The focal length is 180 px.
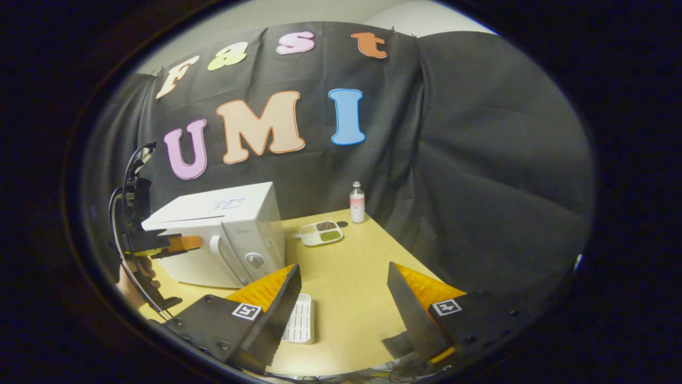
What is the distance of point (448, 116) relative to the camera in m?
0.578

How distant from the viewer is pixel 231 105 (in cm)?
53.2

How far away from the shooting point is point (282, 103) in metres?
0.598

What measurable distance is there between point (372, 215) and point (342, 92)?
0.722 metres

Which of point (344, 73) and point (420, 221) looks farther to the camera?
point (420, 221)

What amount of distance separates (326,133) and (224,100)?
532 mm

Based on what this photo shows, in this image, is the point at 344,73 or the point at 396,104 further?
the point at 396,104

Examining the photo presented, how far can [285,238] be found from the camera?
635mm

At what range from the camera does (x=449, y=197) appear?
675 mm

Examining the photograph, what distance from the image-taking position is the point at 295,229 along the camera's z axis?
0.701m

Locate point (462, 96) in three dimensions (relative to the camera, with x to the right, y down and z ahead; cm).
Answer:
(53.7, -49.7, 47.1)

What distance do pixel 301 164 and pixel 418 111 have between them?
65.6 cm

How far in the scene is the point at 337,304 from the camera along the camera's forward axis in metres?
0.328

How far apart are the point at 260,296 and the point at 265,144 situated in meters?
0.709

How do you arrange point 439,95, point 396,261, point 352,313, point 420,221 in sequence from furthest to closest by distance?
point 420,221
point 439,95
point 396,261
point 352,313

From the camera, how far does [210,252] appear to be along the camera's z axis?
0.962 ft

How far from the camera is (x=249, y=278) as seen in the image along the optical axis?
1.107 ft

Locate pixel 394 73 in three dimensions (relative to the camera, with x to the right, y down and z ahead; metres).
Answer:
(0.278, -0.719, 0.632)

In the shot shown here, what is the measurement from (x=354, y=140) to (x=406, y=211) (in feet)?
1.740

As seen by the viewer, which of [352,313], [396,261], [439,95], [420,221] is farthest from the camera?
[420,221]

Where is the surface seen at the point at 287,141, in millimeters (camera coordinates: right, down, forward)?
(-225, -264, 673)

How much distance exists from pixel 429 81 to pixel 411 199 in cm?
76.8

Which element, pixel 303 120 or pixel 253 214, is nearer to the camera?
pixel 253 214
